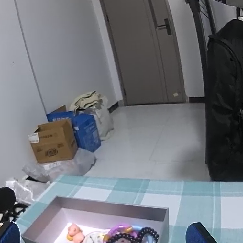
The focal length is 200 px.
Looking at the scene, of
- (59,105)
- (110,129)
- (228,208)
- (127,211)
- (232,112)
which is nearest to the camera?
(127,211)

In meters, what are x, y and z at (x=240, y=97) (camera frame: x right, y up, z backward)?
(0.260, 0.067, -0.384)

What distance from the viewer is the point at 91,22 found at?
2.22m

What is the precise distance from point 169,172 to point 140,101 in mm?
1654

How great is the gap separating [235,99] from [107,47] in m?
2.34

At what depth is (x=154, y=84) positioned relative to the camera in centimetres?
252.7

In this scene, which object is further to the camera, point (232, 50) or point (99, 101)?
point (99, 101)

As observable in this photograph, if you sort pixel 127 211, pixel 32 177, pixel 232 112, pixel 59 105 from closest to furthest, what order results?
1. pixel 127 211
2. pixel 232 112
3. pixel 32 177
4. pixel 59 105

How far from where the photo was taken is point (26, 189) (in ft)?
3.25

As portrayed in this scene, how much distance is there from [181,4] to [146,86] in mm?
1200

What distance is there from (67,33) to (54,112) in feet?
2.82

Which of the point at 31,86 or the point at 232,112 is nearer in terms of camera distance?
the point at 232,112

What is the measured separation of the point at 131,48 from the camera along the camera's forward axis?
2.46 metres

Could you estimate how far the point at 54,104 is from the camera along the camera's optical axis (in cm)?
154.7

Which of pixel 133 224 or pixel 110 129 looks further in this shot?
pixel 110 129

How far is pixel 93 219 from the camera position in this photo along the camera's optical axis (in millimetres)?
274

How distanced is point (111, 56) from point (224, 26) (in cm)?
221.1

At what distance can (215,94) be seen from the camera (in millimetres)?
442

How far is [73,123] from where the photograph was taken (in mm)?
1376

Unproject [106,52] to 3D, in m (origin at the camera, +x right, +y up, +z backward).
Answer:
(-0.177, 0.917, -2.523)

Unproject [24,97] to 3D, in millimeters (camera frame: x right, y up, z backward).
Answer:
(-651, 189, -1249)

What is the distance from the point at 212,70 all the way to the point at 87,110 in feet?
3.98

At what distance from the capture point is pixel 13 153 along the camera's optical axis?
1114 mm
